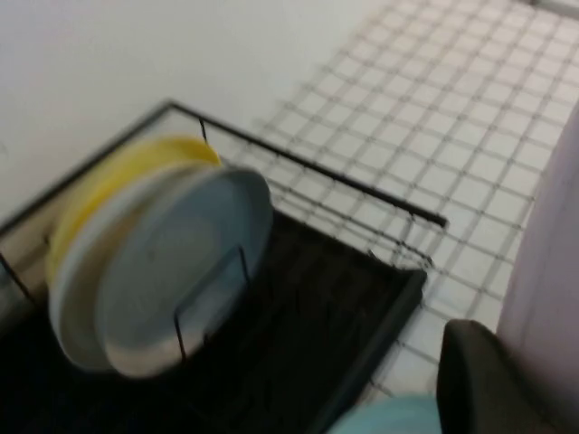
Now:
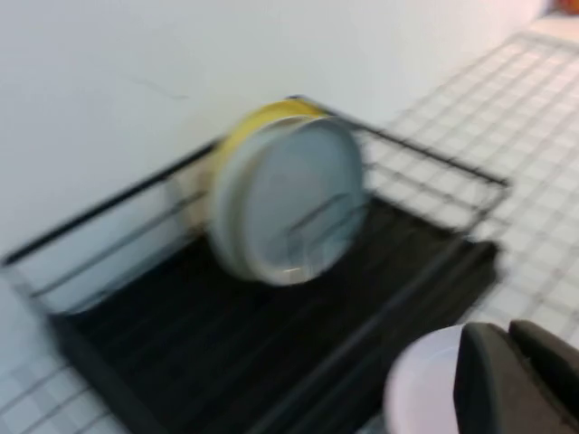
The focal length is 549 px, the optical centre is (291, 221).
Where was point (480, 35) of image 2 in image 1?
out of view
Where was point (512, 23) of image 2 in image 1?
out of view
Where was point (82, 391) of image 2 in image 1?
out of view
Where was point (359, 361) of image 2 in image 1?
out of view
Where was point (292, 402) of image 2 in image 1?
out of view
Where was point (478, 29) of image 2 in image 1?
out of view
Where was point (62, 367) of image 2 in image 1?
out of view
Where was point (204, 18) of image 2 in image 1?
out of view
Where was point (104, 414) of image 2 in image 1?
out of view
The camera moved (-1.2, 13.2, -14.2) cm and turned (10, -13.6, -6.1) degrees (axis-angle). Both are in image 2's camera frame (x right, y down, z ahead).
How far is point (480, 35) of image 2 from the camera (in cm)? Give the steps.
Match in image 1: out of view, so can't triangulate
Depth ≈ 97.6 cm
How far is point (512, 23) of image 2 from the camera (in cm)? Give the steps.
Match in image 1: out of view, so can't triangulate
Depth ≈ 104.7 cm
